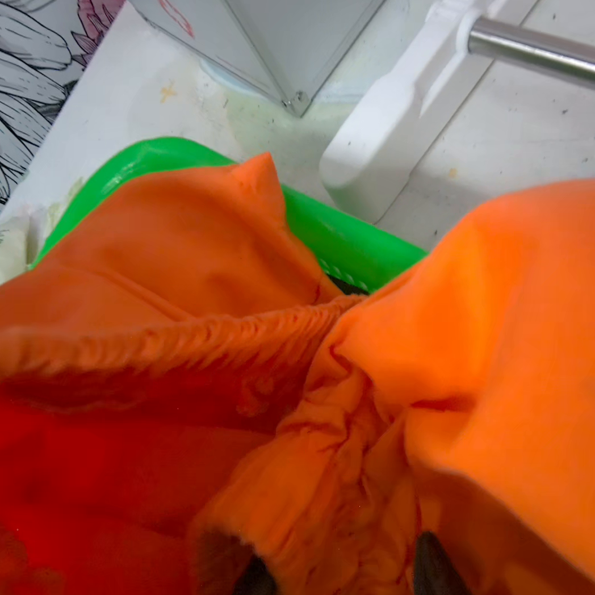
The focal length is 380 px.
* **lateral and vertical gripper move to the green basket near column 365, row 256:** right 5 mm; up 47 mm
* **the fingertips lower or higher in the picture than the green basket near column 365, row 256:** lower
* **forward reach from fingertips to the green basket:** 78 mm
